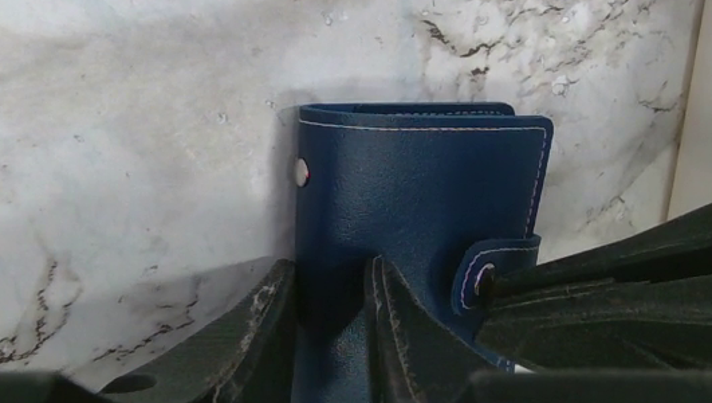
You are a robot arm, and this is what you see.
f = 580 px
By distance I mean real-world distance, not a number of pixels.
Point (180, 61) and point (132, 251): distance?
4.3 cm

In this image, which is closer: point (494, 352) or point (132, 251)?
point (132, 251)

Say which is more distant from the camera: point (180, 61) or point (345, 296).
point (345, 296)

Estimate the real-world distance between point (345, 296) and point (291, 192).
2.9 cm

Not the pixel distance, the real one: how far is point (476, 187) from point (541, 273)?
2.9 cm

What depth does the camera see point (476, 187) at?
15.8 cm

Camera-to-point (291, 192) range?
14.7 cm

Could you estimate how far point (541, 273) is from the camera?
15.5 cm

